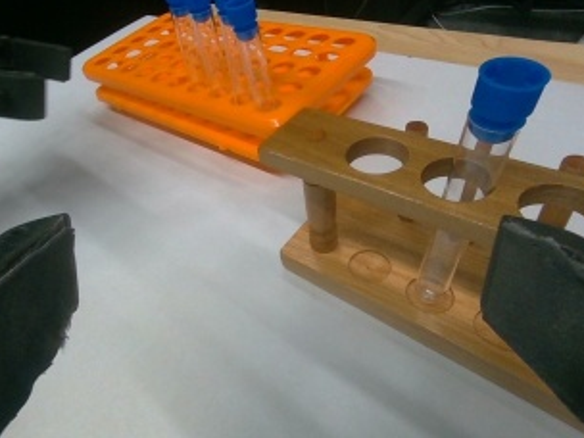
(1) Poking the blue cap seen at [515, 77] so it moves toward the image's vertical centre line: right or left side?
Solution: Right.
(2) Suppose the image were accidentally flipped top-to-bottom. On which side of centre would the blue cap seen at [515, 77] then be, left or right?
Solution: Right.
